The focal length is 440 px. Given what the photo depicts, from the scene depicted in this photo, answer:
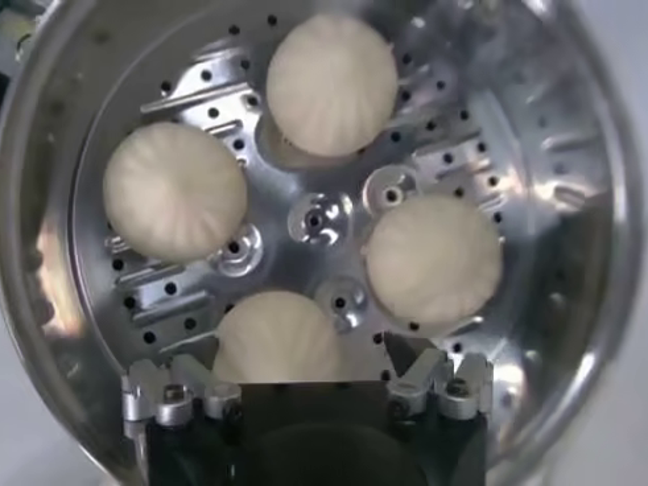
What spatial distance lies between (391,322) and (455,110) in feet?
0.449

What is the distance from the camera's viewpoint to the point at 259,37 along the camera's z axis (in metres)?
0.260

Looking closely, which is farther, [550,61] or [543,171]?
[543,171]

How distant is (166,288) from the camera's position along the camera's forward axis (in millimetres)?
248

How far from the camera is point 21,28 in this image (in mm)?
931

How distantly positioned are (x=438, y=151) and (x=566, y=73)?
7.5cm

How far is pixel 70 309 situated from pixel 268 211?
120 millimetres

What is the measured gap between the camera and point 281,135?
259 mm

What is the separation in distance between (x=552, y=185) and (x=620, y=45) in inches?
14.00

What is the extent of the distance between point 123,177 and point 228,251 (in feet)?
0.246

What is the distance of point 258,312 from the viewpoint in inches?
9.60

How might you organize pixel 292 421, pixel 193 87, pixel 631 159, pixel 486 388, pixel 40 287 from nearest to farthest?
pixel 292 421
pixel 486 388
pixel 40 287
pixel 631 159
pixel 193 87

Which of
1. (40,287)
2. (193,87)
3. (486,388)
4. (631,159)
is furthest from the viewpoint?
(193,87)

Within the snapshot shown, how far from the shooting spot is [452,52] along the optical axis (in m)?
0.268

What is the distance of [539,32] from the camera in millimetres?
226

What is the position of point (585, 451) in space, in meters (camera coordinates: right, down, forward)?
(0.265, 0.212, 0.455)

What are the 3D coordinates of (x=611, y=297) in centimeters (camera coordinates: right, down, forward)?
(13.6, 2.6, 21.5)

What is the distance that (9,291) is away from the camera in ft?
0.551

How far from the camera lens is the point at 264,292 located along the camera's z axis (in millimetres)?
252

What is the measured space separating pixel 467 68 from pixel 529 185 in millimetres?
80

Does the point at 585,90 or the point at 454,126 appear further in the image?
the point at 454,126

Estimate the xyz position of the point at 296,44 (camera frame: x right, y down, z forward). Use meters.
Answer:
(-0.015, -0.104, 0.230)

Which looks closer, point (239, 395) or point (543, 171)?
point (239, 395)
